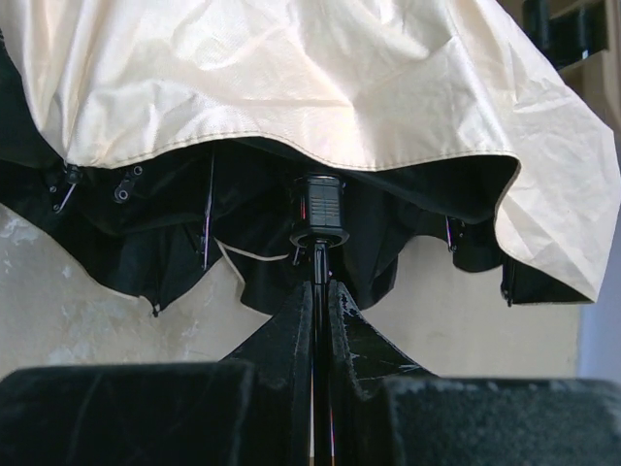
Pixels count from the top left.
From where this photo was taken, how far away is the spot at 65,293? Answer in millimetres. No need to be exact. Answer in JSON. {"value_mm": 324}
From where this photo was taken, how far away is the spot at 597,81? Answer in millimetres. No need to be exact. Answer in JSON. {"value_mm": 357}
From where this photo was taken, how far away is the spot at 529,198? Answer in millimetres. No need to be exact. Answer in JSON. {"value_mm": 204}
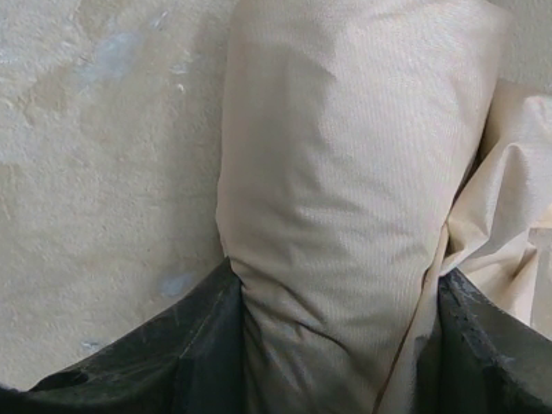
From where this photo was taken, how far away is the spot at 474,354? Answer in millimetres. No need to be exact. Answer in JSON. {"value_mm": 89}
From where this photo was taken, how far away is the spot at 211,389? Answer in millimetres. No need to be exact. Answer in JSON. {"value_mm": 97}
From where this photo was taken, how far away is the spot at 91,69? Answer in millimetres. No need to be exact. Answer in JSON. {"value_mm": 148}
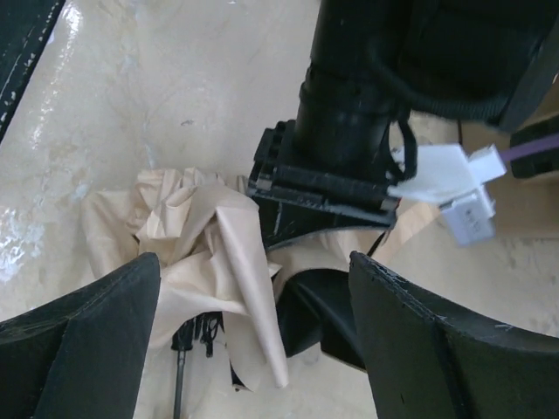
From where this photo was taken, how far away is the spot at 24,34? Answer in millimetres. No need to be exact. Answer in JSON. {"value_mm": 320}
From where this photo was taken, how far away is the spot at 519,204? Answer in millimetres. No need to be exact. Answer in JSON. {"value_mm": 405}
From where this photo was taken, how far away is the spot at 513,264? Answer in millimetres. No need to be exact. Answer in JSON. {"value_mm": 519}
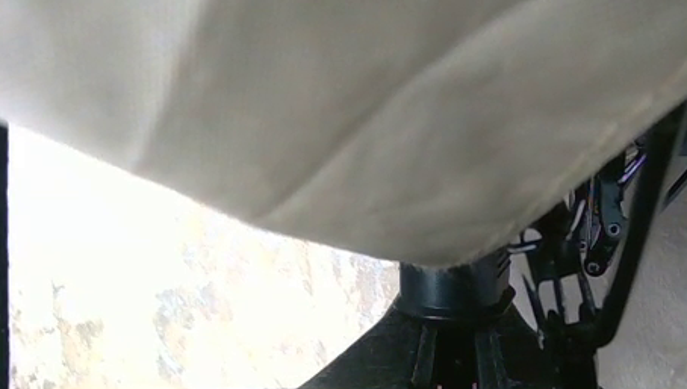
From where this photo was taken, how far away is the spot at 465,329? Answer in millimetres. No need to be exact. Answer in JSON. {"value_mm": 103}
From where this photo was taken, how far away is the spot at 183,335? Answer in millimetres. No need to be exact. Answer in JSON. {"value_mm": 235}
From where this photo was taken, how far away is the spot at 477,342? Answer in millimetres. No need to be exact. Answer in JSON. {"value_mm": 98}
